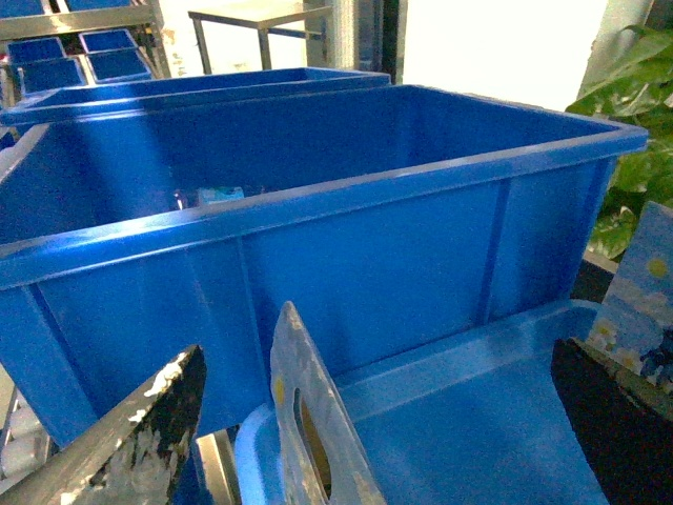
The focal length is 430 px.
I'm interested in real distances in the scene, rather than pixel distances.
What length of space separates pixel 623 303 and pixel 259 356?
0.239 meters

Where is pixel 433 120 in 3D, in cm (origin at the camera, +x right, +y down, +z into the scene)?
(11.8, -19.1, 57.9)

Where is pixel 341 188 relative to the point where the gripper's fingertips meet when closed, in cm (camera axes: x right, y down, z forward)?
(-1.2, -6.3, 14.0)

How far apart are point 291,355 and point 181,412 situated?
9.2 centimetres

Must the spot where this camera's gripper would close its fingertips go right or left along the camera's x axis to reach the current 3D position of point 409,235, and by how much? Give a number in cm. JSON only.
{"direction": "right", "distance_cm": 3.3}

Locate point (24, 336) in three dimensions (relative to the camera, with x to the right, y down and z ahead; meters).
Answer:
(-0.160, 0.038, 0.209)

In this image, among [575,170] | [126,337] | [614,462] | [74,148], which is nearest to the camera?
[614,462]

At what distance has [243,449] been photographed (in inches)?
10.64

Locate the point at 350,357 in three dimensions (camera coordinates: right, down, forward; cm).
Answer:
(0.3, 7.3, 32.0)

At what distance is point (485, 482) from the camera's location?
0.273m

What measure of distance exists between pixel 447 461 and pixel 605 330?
14.0 centimetres

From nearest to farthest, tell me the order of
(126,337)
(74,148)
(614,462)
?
(614,462) → (126,337) → (74,148)

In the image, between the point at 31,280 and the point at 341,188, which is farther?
the point at 341,188

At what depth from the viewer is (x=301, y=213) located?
0.234 m

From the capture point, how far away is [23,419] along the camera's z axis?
1.155 feet

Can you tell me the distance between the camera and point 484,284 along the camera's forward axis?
0.345 metres

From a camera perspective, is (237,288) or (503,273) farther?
(503,273)

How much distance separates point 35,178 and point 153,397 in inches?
13.98

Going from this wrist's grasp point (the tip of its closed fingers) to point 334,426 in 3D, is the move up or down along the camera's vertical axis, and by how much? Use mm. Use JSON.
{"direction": "down", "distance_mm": 32}

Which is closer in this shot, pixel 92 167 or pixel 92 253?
pixel 92 253

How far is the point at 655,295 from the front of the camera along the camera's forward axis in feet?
0.835

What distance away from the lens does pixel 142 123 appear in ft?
1.649

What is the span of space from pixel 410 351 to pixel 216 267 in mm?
175

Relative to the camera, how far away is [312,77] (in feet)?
2.611

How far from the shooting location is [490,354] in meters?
0.352

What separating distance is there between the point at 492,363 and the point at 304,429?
0.750 ft

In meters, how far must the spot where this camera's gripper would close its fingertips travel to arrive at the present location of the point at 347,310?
0.194
